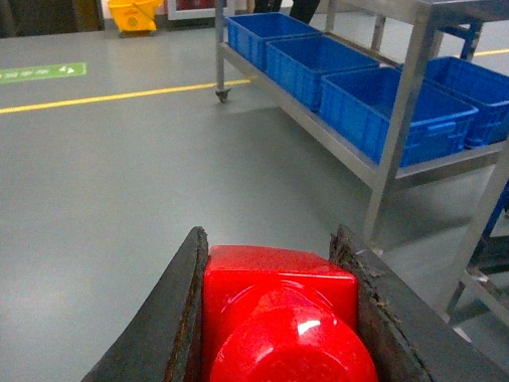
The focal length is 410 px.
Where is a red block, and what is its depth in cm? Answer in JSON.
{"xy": [281, 303], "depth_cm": 7.2}
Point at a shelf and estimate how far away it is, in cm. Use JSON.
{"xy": [406, 5], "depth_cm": 99.3}
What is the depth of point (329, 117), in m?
1.482
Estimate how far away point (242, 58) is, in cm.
211.0
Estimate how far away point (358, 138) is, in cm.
134.7
